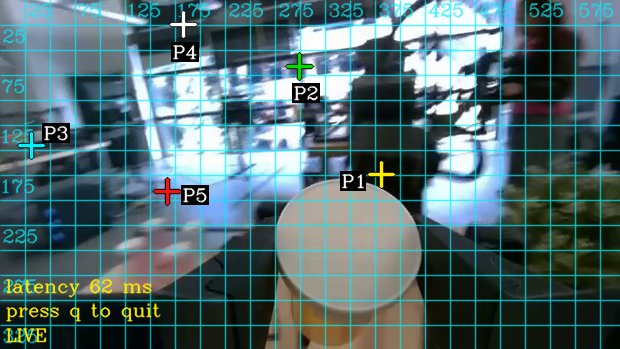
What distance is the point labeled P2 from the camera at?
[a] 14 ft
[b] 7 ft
[a] 14 ft

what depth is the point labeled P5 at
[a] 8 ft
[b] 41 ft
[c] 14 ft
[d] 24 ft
[c] 14 ft

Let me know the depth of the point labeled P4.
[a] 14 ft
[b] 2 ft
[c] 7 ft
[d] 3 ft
[a] 14 ft

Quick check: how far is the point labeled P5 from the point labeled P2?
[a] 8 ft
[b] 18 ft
[a] 8 ft

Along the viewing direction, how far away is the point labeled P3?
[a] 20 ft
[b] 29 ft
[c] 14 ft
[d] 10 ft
[d] 10 ft

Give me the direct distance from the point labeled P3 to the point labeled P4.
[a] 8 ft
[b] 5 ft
[a] 8 ft

